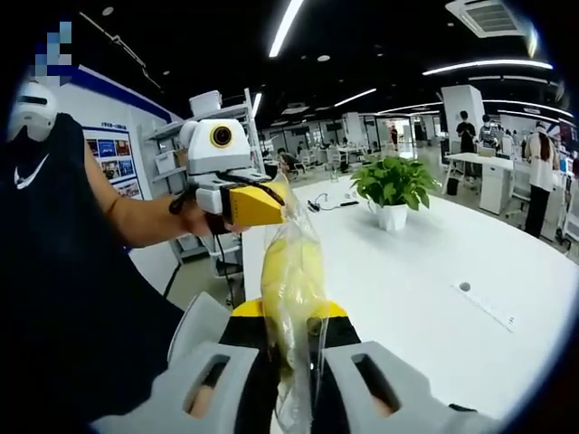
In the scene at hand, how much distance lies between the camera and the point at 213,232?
26.4cm

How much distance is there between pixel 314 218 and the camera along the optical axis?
1.077 m

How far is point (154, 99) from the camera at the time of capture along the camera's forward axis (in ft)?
6.569

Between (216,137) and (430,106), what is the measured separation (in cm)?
651.8

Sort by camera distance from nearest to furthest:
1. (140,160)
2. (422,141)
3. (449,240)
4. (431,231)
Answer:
(449,240) < (431,231) < (140,160) < (422,141)

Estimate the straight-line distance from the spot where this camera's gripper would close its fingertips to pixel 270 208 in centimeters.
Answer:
6.4

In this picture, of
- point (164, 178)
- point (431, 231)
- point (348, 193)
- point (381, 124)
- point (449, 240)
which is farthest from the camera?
point (381, 124)

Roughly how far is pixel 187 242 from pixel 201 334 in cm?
242.7

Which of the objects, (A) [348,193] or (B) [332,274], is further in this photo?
(A) [348,193]

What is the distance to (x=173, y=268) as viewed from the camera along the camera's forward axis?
2.085 metres

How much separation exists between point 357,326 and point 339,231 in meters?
0.523

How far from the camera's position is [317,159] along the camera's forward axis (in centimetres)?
577.7

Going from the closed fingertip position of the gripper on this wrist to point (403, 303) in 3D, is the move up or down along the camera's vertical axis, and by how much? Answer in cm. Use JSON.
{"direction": "down", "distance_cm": 18.5}

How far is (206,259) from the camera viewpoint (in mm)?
2330

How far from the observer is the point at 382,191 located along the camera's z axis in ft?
2.271

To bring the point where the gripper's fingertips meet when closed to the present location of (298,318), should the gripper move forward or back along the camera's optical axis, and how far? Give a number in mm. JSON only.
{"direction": "back", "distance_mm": 49}

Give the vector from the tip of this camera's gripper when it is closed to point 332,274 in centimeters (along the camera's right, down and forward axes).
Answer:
(12.7, 14.8, 47.2)

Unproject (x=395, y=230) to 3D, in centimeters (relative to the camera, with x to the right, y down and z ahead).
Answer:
(45.9, 7.4, 74.3)

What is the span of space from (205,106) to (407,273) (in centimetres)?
264.8

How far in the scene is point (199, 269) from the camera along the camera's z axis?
2.123 metres

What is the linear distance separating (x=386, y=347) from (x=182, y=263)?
2.680 m

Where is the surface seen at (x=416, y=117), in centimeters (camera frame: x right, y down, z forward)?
(391.9, -300.0, 442.5)

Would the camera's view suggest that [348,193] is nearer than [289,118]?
Yes

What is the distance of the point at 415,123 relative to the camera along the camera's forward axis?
4.496m

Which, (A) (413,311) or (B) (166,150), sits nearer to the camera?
(A) (413,311)

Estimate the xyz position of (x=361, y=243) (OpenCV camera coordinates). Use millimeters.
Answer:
(286, 123, 729)

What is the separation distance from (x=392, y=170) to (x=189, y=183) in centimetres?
68.0
